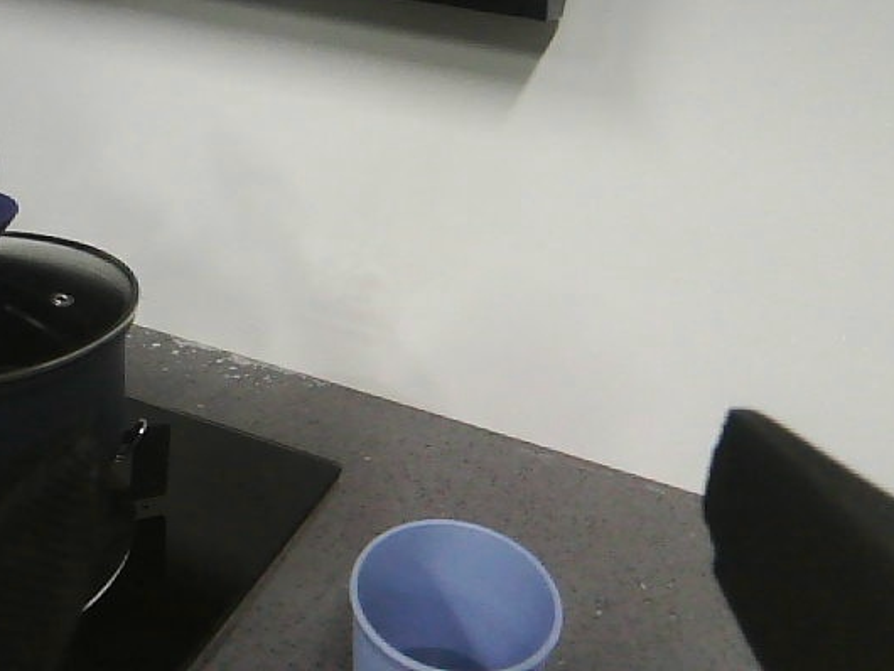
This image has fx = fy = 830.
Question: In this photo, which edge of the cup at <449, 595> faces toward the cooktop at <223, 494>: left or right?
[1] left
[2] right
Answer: [1] left

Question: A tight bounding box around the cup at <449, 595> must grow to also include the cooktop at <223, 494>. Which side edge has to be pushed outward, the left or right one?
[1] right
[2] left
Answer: [2] left

